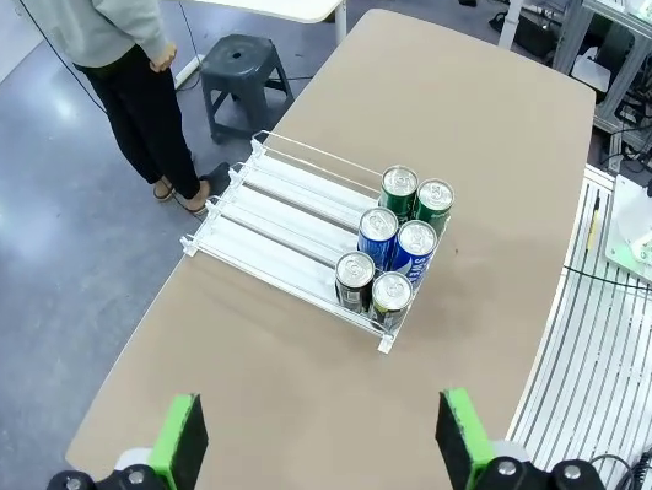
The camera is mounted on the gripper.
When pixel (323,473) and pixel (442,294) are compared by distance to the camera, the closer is pixel (323,473).
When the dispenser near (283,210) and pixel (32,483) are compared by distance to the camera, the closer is the dispenser near (283,210).
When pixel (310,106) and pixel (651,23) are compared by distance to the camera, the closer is pixel (310,106).
